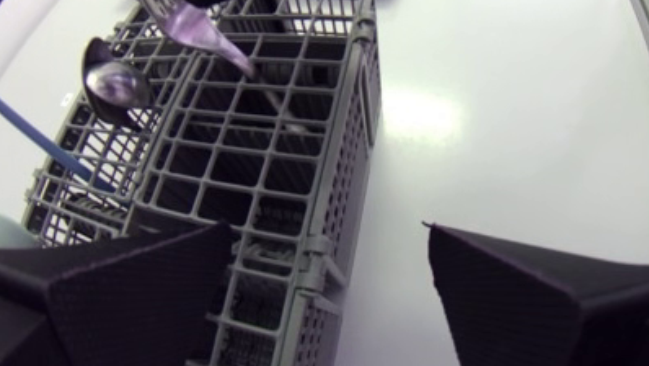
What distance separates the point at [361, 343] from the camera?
~208 mm
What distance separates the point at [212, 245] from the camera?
~95 mm
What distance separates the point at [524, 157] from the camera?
~236 mm
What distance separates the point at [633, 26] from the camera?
~263 mm
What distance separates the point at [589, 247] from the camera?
~201 mm
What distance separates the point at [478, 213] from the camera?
~228 mm
